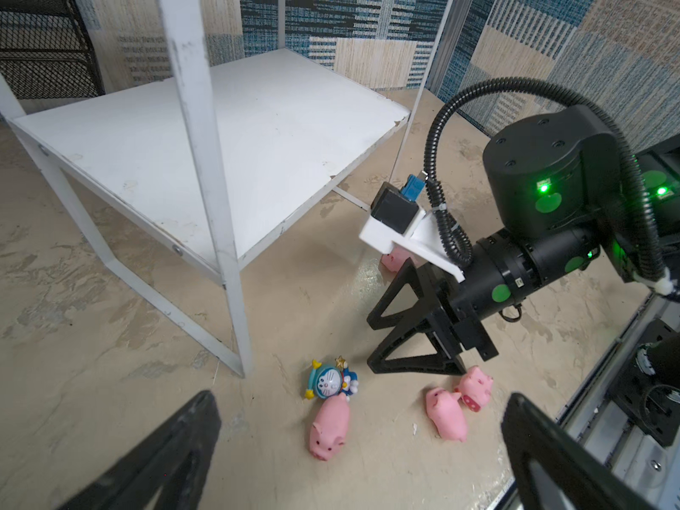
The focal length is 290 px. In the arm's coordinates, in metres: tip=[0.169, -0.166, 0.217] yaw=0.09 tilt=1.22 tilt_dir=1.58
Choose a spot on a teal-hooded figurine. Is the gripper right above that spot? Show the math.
Teal-hooded figurine: at (329, 382)
Spot straight below the gripper: (310, 485)
Offset right in the picture ≈ 0.007 m
Offset up in the picture ≈ 0.070 m
Picture right, in the arm's axes = (cos(yaw), sin(yaw)) = (cos(0.09), sin(0.09)) = (0.996, 0.090)
Picture up, in the arm's axes = (-sin(yaw), cos(yaw)) = (-0.090, 0.996)
Move = offset right · picture right + offset up · picture up = 0.007 · (0.996, 0.090) + 0.070 · (-0.090, 0.996) = (0.001, 0.070) m
Target = tip + move = (0.169, -0.166) + (0.001, 0.070) = (0.170, -0.096) m
Distance to move = √(0.001² + 0.070²) = 0.070 m
Lined up (within 0.02 m)? 0.070 ≥ 0.02, so no
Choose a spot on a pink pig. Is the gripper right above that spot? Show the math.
Pink pig: at (330, 423)
Spot straight below the gripper: (310, 485)
Offset right in the picture ≈ 0.011 m
Offset up in the picture ≈ 0.038 m
Picture right, in the arm's axes = (cos(yaw), sin(yaw)) = (cos(0.09), sin(0.09)) = (0.996, 0.090)
Picture up, in the arm's axes = (-sin(yaw), cos(yaw)) = (-0.090, 0.996)
Move = offset right · picture right + offset up · picture up = 0.011 · (0.996, 0.090) + 0.038 · (-0.090, 0.996) = (0.008, 0.039) m
Target = tip + move = (0.169, -0.166) + (0.008, 0.039) = (0.177, -0.127) m
Distance to move = √(0.008² + 0.039²) = 0.040 m
Lined up (within 0.02 m)? 0.040 ≥ 0.02, so no
